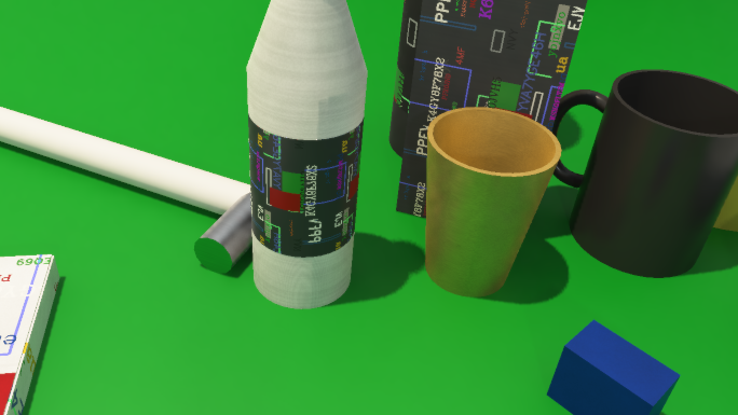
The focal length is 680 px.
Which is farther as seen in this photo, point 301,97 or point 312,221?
point 312,221

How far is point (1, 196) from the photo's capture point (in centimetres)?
45.6

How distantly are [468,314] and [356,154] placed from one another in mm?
123

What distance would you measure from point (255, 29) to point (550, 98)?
0.413 metres

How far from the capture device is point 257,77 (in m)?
0.318

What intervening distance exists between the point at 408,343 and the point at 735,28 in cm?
67.6

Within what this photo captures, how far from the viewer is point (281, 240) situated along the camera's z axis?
36.5 cm

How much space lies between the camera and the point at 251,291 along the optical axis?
0.402 meters

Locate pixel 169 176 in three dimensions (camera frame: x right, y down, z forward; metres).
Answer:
(-0.134, -0.021, 0.451)

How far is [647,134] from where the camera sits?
392 mm

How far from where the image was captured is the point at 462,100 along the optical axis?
41.4 centimetres

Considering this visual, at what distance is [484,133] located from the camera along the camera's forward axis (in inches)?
16.18

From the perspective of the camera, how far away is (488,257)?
0.389m

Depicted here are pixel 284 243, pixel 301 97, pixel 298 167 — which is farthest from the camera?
pixel 284 243

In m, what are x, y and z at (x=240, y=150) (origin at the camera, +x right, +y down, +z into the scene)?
(-0.101, -0.045, 0.525)

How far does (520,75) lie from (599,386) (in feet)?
0.578

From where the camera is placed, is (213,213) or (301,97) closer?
(301,97)
